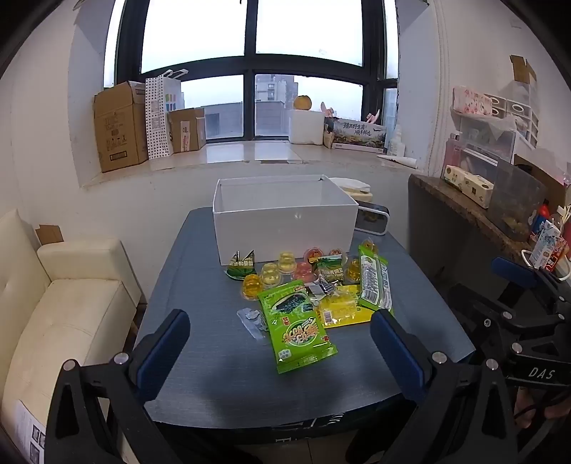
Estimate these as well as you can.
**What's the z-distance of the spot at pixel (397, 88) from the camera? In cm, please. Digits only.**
76.4

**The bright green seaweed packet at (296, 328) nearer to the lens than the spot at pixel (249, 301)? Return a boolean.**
True

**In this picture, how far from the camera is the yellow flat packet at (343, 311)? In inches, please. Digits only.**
13.0

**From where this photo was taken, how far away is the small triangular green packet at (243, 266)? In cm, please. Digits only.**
39.5

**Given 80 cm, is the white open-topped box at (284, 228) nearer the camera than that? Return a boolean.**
True

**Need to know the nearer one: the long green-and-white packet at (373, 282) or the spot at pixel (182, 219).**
long green-and-white packet at (373, 282)

